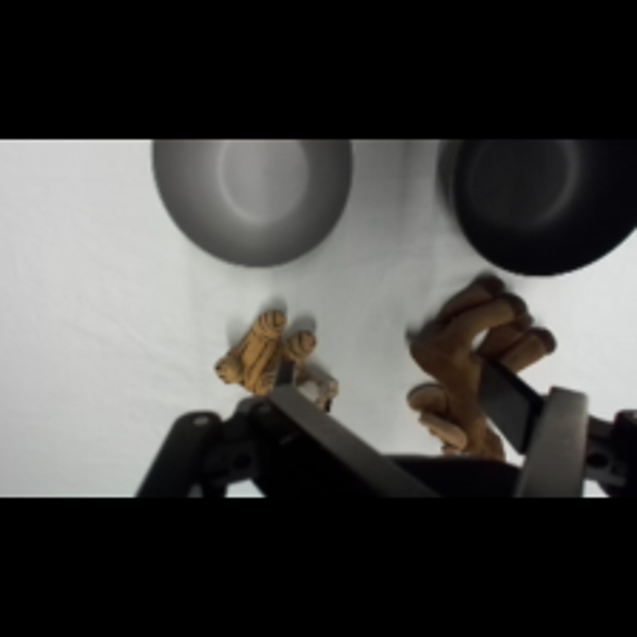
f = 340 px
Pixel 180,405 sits 0.44 metres from the camera.
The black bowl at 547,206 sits 0.35 metres from the camera.
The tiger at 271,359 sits 0.38 metres from the camera.
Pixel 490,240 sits 0.35 metres from the camera.
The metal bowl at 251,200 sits 0.36 metres from the camera.
